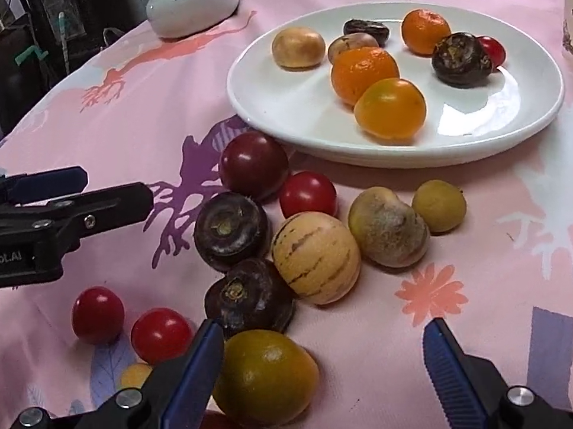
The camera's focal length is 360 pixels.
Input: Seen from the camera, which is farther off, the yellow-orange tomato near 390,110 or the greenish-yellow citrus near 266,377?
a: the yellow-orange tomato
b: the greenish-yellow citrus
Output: a: the yellow-orange tomato
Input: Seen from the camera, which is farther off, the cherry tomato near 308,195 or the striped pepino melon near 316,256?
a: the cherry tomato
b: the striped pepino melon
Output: a: the cherry tomato
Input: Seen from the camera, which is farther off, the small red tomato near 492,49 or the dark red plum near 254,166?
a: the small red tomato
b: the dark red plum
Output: a: the small red tomato
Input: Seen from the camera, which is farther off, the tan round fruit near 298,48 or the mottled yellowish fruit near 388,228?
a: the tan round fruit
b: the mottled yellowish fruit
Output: a: the tan round fruit
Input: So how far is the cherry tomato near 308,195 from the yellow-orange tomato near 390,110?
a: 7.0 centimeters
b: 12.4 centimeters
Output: a: 7.0 centimeters
